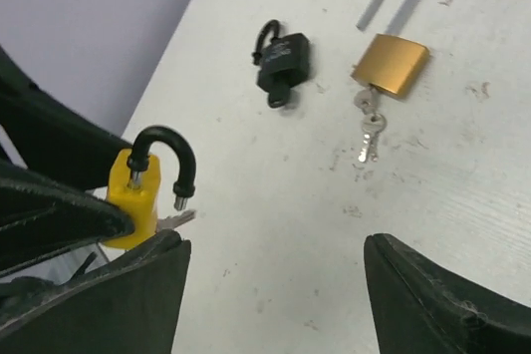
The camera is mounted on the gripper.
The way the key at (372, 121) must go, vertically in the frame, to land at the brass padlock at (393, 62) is up.
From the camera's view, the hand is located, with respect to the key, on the left.
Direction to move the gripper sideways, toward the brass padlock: right.
